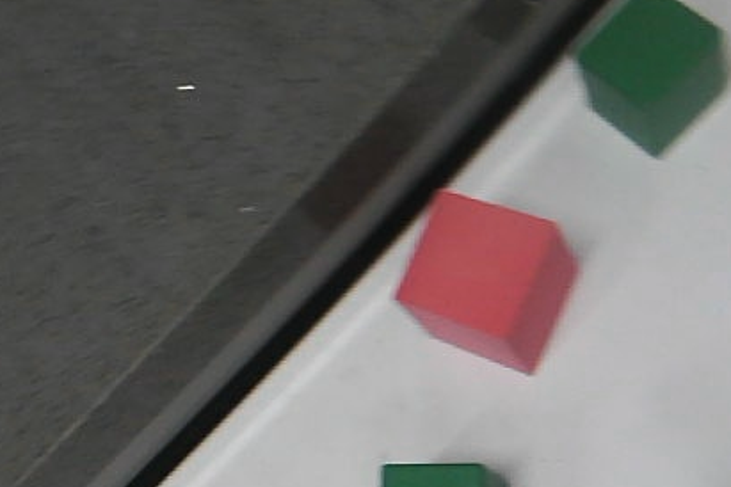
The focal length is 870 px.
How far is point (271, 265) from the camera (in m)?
0.42
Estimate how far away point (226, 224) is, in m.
0.41
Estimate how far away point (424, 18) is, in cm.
40.0
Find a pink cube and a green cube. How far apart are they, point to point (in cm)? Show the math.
Pink cube: pixel (490, 272), depth ~ 39.5 cm
Green cube: pixel (653, 66), depth ~ 40.2 cm
Gap in the image plane ~ 12.1 cm
Depth gap = 40.2 - 39.5 = 0.7 cm
Distance = sqrt(gap in the image plane**2 + depth gap**2) = sqrt(12.1**2 + 0.7**2) = 12.1 cm
